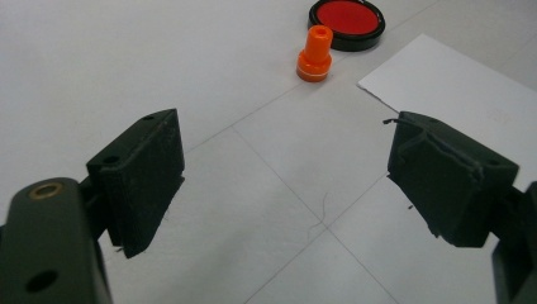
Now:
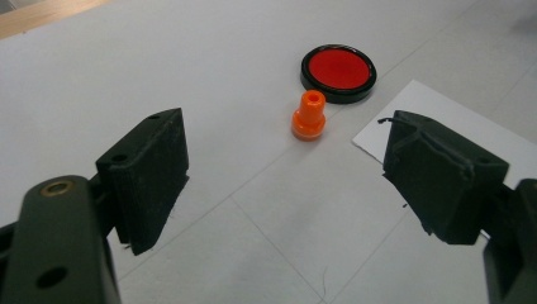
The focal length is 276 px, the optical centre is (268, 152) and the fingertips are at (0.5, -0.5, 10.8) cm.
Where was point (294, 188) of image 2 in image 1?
[297, 122]
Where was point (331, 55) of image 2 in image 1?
[340, 4]
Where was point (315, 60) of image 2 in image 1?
[324, 8]
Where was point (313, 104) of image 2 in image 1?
[320, 37]
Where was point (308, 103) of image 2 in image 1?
[315, 36]
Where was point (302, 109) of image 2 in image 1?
[308, 45]
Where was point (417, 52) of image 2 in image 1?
[427, 10]
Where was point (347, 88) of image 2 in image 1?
[355, 33]
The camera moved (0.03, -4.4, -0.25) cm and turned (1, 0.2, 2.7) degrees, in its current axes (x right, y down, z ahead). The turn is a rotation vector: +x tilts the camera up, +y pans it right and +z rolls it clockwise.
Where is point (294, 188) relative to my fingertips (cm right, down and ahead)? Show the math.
In image 1: (297, 122)
Lens distortion: small
Without the rotation = (297, 122) rotated by (-1, -0.2, -2.7) degrees = (295, 126)
Disparity in y = 126 - 188 = -62 px
Pixels from centre = 126 - 152 = -26 px
Depth = (focal length · move down - pixels from centre · move ahead) / disparity = (276 · (-4.4) - (-26) · (-0.25)) / (-62) = (-1214.4 - 6.5) / (-62) = -1220.9 / (-62) = 19.7 cm
Right of the camera = (x - centre x) · depth / focal length = (294 - 268) · 19.7 / 276 = 1.9 cm
Down from the camera = (y - centre y) · depth / focal length = (188 - 152) · 19.7 / 276 = 2.6 cm
From the fingertips = (right, down, depth) - fingertips = (1.9, 2.6, 19.7) - (0.5, -0.5, 10.8) = (1.4, 3.1, 8.9) cm
Would closing now pinch that exact spot? no
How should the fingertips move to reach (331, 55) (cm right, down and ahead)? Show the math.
In image 1: (340, 4)
Lens distortion: small
Without the rotation = (340, 4) rotated by (-1, -0.2, -2.7) degrees = (331, 7)
Disparity in y = 7 - 55 = -48 px
Pixels from centre = 7 - 152 = -145 px
Depth = (focal length · move down - pixels from centre · move ahead) / disparity = (276 · (-4.4) - (-145) · (-0.25)) / (-48) = (-1214.4 - 36.25) / (-48) = -1250.65 / (-48) = 26.1 cm
Right of the camera = (x - centre x) · depth / focal length = (331 - 268) · 26.1 / 276 = 6.0 cm
Down from the camera = (y - centre y) · depth / focal length = (55 - 152) · 26.1 / 276 = -9.2 cm
From the fingertips = (right, down, depth) - fingertips = (6.0, -9.2, 26.1) - (0.5, -0.5, 10.8) = (5.5, -8.7, 15.3) cm
Would closing now pinch that exact spot? no
